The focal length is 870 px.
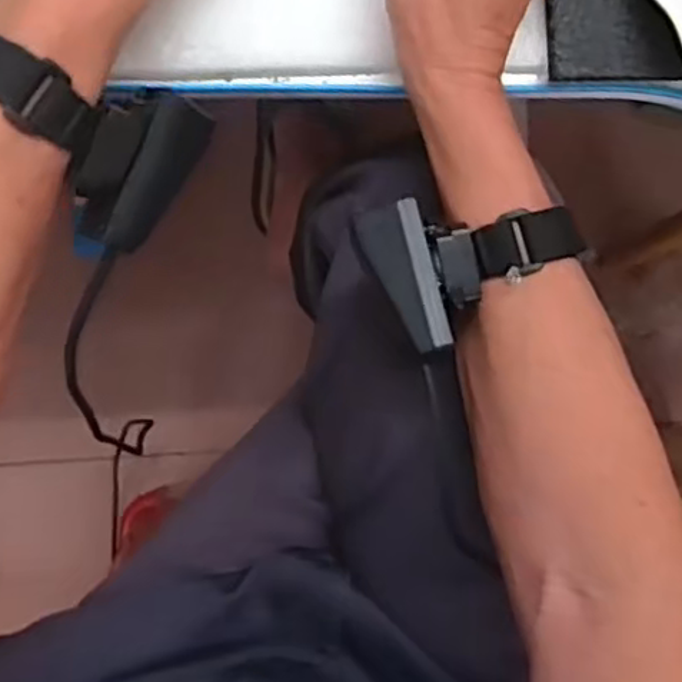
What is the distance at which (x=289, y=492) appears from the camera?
49.8 cm

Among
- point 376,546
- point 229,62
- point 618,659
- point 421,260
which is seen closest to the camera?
point 618,659

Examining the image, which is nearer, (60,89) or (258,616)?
(60,89)

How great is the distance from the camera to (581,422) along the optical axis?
0.357m

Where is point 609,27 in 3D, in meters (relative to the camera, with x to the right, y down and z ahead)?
(0.132, -0.153, 0.417)

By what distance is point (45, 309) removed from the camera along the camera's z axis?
105.3 centimetres

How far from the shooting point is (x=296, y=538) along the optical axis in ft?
1.612

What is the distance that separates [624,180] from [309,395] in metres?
0.752

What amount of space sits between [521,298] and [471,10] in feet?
0.400

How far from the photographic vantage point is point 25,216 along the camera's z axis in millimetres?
348

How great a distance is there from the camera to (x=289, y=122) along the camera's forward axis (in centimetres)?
90.9

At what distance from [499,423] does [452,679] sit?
0.529 feet

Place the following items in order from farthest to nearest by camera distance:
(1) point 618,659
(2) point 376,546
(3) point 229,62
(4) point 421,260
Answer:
(2) point 376,546 > (3) point 229,62 > (4) point 421,260 > (1) point 618,659

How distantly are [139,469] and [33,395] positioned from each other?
0.154 metres

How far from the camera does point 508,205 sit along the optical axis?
37.0cm

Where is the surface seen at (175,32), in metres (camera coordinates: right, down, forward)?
(-0.075, -0.142, 0.414)

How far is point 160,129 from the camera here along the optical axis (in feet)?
1.219

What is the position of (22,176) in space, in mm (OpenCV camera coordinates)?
(-120, -62, 344)

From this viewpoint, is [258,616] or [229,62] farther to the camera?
[258,616]

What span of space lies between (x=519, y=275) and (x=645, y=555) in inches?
4.98

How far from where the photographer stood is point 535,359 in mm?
366

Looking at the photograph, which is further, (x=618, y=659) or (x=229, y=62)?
(x=229, y=62)

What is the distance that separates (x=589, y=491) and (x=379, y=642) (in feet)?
0.565
